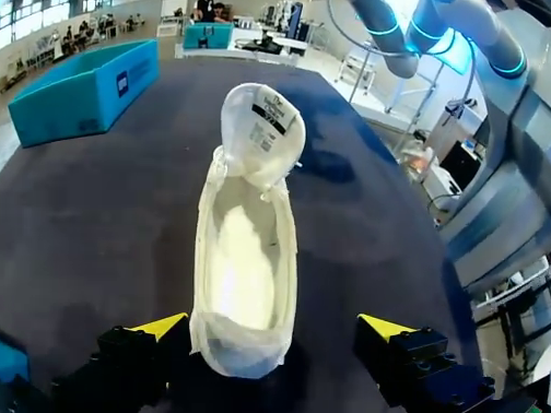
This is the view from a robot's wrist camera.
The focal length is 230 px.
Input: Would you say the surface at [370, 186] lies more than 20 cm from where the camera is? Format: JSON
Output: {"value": true}
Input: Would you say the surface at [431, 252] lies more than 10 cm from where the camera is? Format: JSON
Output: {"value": true}
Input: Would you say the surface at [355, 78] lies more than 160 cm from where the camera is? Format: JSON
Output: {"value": true}
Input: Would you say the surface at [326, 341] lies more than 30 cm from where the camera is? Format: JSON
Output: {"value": false}
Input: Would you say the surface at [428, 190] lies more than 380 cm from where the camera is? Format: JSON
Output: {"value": false}
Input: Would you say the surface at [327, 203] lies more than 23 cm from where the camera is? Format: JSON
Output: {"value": true}
